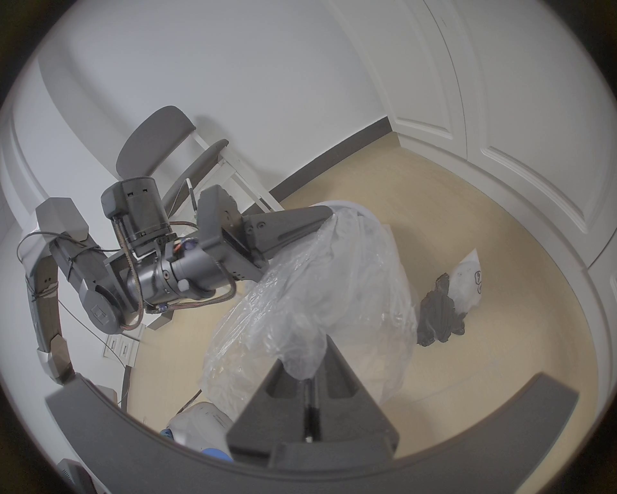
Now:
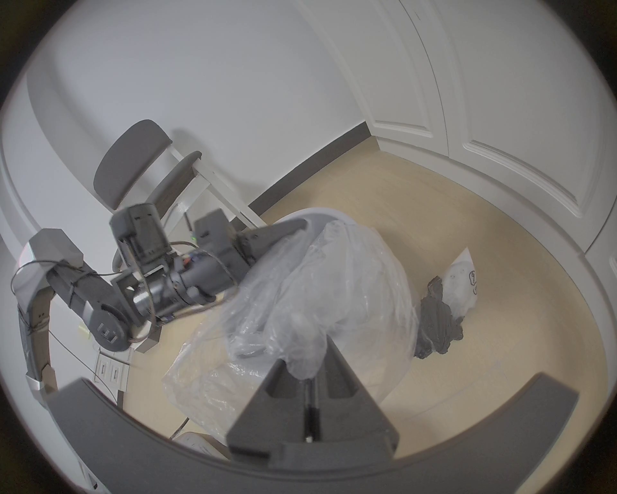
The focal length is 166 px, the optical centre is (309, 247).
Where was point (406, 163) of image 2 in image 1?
[425, 162]
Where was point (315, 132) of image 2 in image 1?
[337, 124]
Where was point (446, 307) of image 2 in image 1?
[450, 302]
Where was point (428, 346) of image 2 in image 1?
[431, 335]
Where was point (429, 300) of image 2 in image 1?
[436, 293]
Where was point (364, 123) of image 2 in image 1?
[386, 119]
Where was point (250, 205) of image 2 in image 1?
[270, 192]
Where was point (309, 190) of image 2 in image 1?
[328, 181]
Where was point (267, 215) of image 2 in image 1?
[287, 202]
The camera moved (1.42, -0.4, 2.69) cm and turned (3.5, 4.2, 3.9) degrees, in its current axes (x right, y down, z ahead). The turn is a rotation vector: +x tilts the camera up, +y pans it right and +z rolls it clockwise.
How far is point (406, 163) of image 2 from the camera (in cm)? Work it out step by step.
In image 1: (425, 162)
Lens distortion: too large to triangulate
Estimated depth ≈ 53.2 cm
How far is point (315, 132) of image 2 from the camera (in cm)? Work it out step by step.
In image 1: (337, 124)
Lens distortion: too large to triangulate
Estimated depth ≈ 73.6 cm
